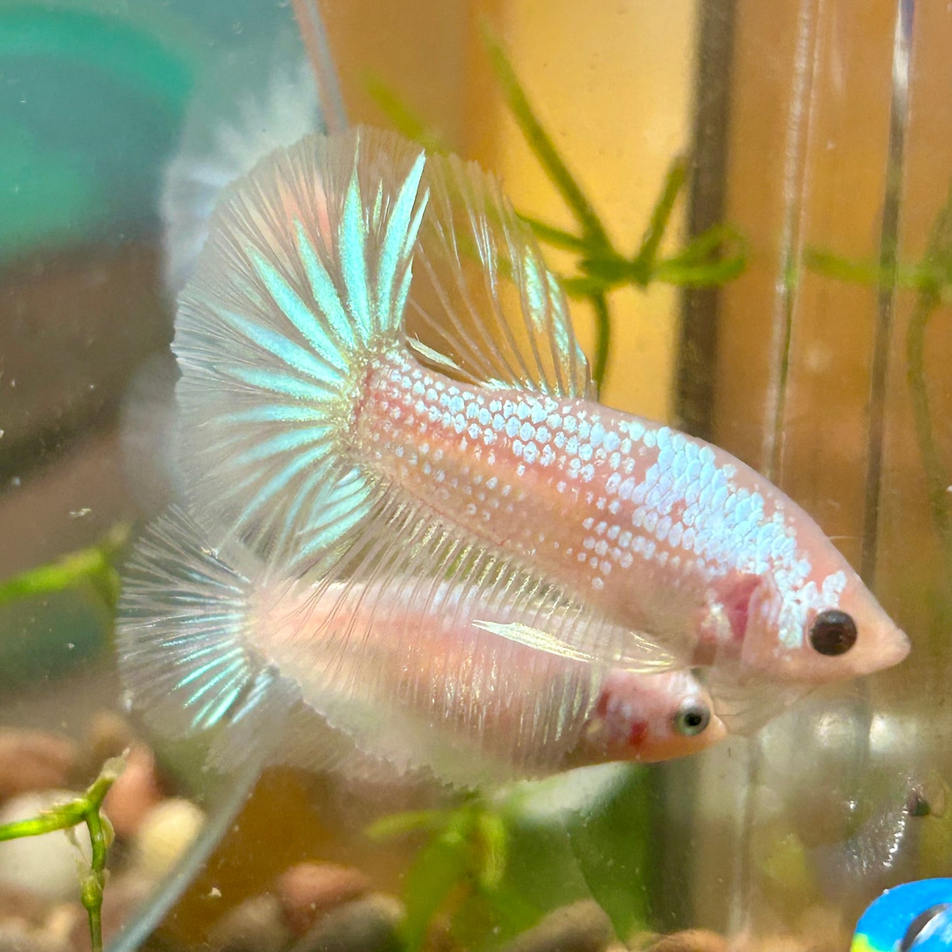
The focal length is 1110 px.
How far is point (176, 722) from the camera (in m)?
0.10
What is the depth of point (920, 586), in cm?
9.6
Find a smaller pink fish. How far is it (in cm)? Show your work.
Pixel: (379, 671)
Edges: (122, 618), (717, 738)
Size in pixels = sqrt((717 - 122)^2 + (738 - 618)^2) = 607 px
Actual size: about 5.0 cm
Depth = focal length * actual size / size in pixels = 1110 * 5.0 / 607 = 9.1 cm
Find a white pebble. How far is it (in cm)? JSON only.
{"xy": [167, 835], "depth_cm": 10.4}
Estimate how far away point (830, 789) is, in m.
0.10
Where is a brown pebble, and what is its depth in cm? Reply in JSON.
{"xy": [134, 792], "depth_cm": 10.4}
